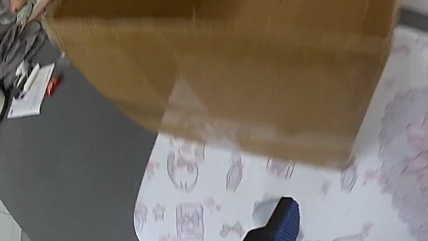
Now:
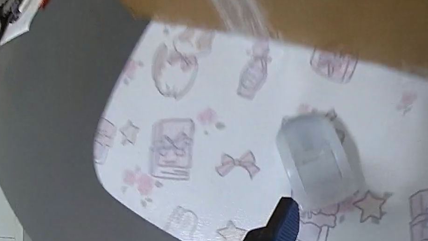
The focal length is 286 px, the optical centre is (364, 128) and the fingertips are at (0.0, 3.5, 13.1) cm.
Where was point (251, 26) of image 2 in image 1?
[227, 141]
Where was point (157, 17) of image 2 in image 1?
[162, 130]
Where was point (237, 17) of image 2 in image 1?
[217, 134]
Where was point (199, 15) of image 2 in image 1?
[192, 131]
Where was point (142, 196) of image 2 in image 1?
out of view
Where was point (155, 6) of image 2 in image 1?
[159, 122]
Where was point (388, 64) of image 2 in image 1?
[313, 164]
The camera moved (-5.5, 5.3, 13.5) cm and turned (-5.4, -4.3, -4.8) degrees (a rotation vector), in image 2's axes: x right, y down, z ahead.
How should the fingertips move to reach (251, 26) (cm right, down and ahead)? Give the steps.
In image 1: (227, 141)
Lens distortion: too large to triangulate
Depth: about 17.9 cm
Right of the camera: about -7.9 cm
Down from the camera: about -7.1 cm
Offset = (right, down, depth) - fingertips = (-7.9, -7.1, 17.9) - (0.0, 3.5, 13.1) = (-7.9, -10.6, 4.8) cm
Between the fingers? no
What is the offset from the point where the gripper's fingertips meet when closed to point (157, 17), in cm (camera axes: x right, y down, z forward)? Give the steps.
In image 1: (162, 130)
Lens distortion: too large to triangulate
Depth: about 19.1 cm
Right of the camera: about -18.5 cm
Down from the camera: about -9.9 cm
Offset = (right, down, depth) - fingertips = (-18.5, -9.9, 19.1) - (0.0, 3.5, 13.1) = (-18.5, -13.4, 6.0) cm
Between the fingers? no
